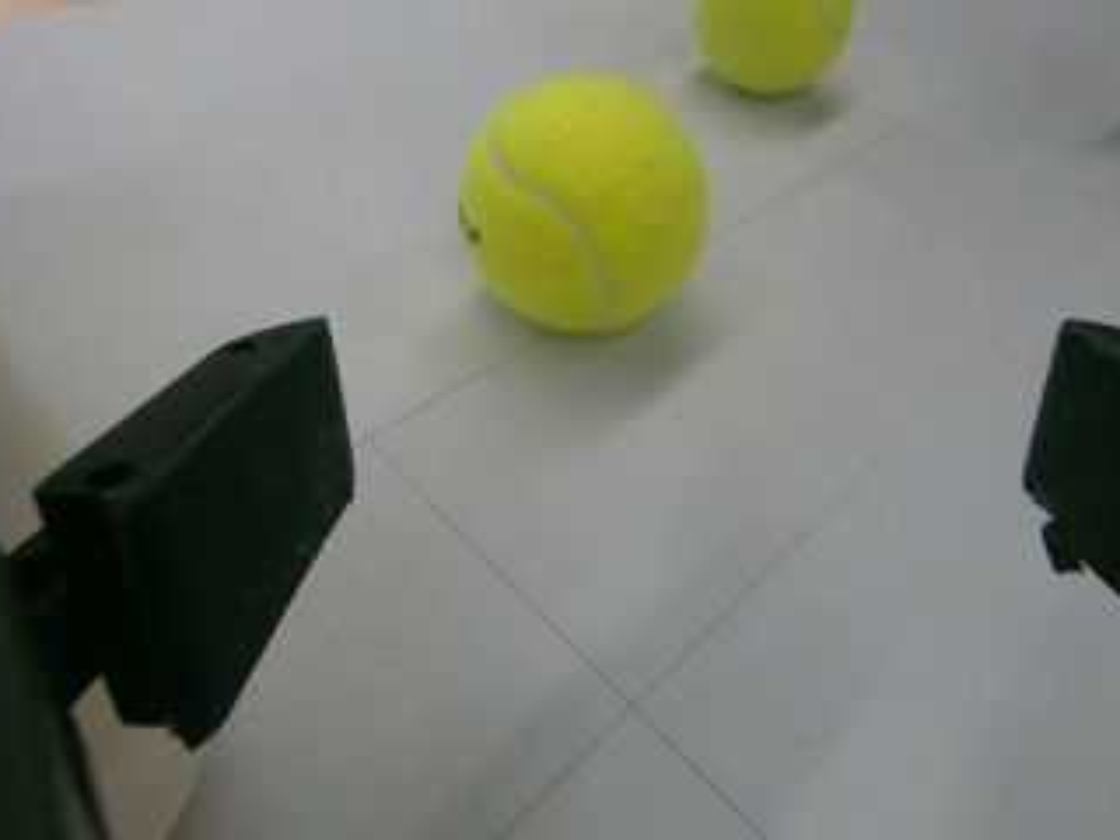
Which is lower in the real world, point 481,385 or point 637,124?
point 481,385

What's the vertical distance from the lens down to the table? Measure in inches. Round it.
5 in

